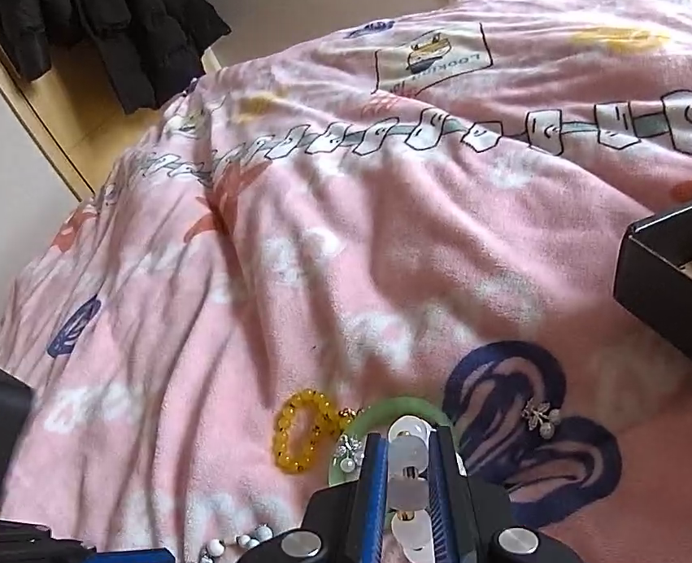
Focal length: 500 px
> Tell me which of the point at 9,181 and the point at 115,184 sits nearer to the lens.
The point at 115,184
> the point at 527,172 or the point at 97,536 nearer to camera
The point at 97,536
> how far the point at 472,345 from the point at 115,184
88.2 cm
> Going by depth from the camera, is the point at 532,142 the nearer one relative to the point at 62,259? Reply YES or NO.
YES
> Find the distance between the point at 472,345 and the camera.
26.6 cm
